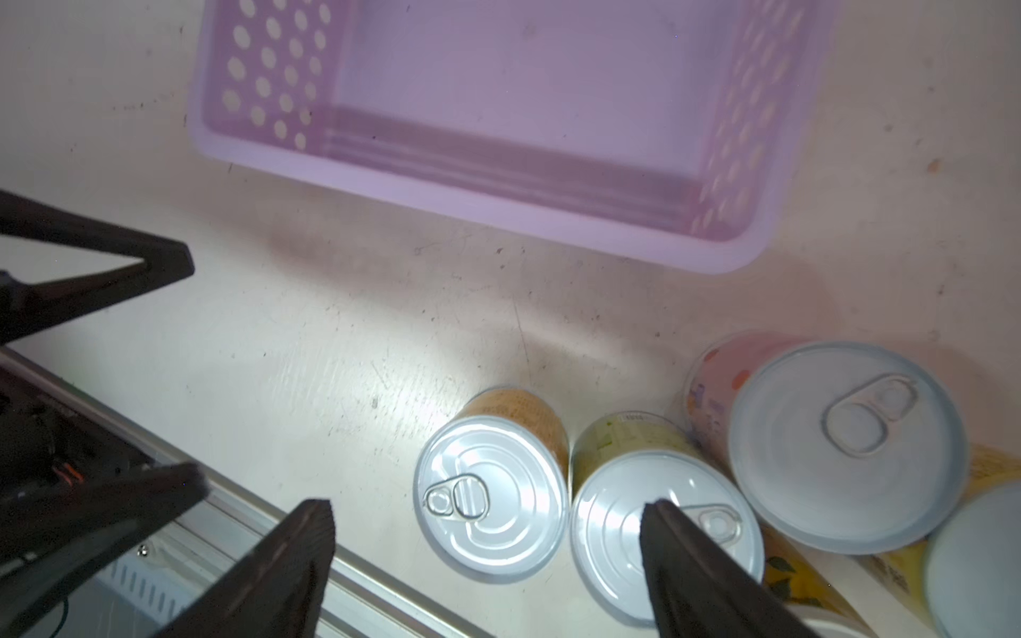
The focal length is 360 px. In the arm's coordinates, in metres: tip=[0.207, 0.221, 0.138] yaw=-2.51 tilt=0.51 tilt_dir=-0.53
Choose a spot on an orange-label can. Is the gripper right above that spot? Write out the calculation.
Orange-label can: pixel (493, 442)
Where the gripper would land: (532, 436)
Gap right in the picture ≈ -0.018 m
Gap up in the picture ≈ -0.004 m
Picture right, in the arm's axes = (cos(yaw), sin(yaw)) = (cos(-2.51), sin(-2.51)) = (-0.807, -0.590)
Picture up, in the arm's axes = (-sin(yaw), cos(yaw)) = (0.590, -0.807)
Move = gap right × picture right + gap up × picture up = -0.018 × (-0.807, -0.590) + (-0.004) × (0.590, -0.807) = (0.012, 0.014) m
Target = tip + move = (0.207, 0.221) + (0.012, 0.014) = (0.219, 0.235) m
Length of the move = √(0.012² + 0.014²) = 0.018 m
Lined up (within 0.02 m)? 0.018 < 0.02, so yes
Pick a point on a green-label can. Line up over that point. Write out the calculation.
Green-label can: pixel (607, 509)
Where the gripper would land: (532, 436)
Gap right in the picture ≈ 0.034 m
Gap up in the picture ≈ -0.028 m
Picture right, in the arm's axes = (cos(yaw), sin(yaw)) = (cos(-2.51), sin(-2.51)) = (-0.807, -0.590)
Picture up, in the arm's axes = (-sin(yaw), cos(yaw)) = (0.590, -0.807)
Move = gap right × picture right + gap up × picture up = 0.034 × (-0.807, -0.590) + (-0.028) × (0.590, -0.807) = (-0.044, 0.003) m
Target = tip + move = (0.207, 0.221) + (-0.044, 0.003) = (0.163, 0.224) m
Length of the move = √((-0.044)² + 0.003²) = 0.044 m
Lined up already (within 0.02 m)? 0.044 ≥ 0.02, so no
